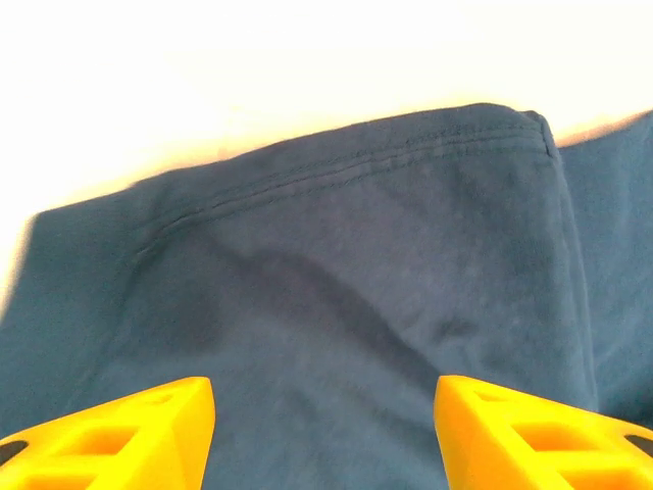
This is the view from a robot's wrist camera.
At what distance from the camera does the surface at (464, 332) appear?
I'd estimate 14.5 centimetres.
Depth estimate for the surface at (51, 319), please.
I'd say 10.4 centimetres.
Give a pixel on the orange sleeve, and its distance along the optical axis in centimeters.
I can't find the orange sleeve in this picture.
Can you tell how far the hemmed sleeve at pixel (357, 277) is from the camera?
It's about 12.9 centimetres away.
